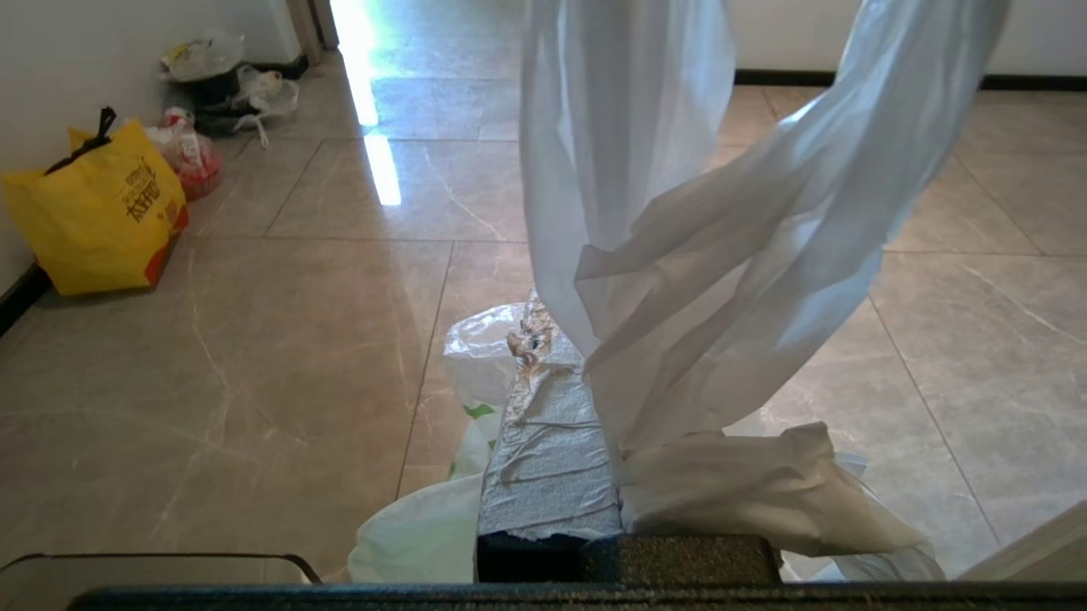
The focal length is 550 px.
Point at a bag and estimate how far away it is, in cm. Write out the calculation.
Position in the image: (99, 213)
Opposite edges: (37, 257), (170, 168)
Size in the image = sqrt((170 - 37)^2 + (257 - 168)^2) = 160 px
Actual size ≈ 28.8 cm
Distance = focal length * actual size / size in the image = 550 * 28.8 / 160 = 99.0 cm
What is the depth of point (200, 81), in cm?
134.3
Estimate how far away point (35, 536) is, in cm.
74.2
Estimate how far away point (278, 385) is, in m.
0.921
